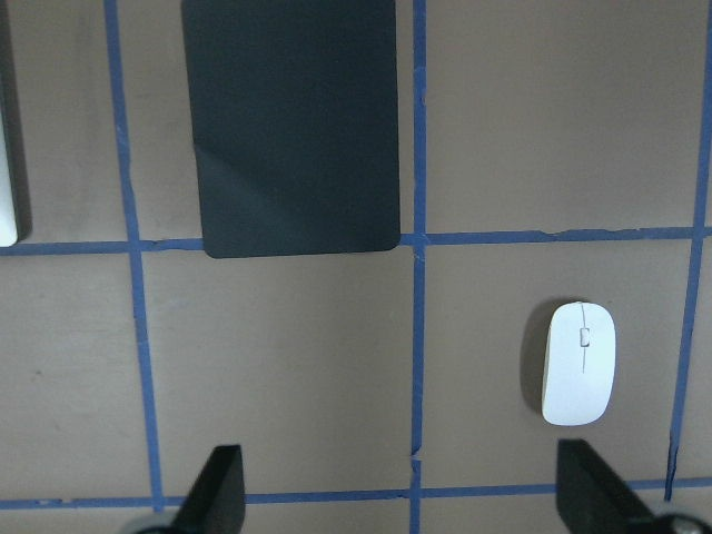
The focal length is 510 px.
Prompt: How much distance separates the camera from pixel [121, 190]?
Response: 42.2cm

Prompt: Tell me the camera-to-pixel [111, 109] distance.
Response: 40.9cm

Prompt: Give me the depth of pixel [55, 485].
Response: 47.2cm

